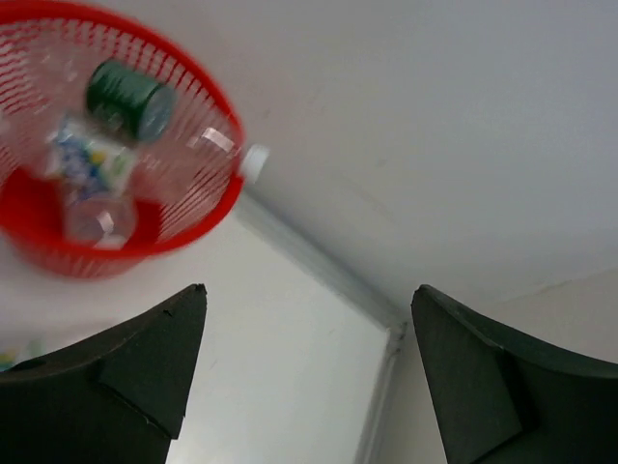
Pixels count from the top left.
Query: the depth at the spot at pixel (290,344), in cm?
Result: 59 centimetres
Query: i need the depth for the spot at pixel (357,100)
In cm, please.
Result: 49 centimetres
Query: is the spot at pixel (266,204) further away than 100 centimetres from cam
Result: no
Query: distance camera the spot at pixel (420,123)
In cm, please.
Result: 48 centimetres
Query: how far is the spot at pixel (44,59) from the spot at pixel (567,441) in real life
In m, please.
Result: 0.45 metres
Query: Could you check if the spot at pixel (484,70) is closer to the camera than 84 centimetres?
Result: yes
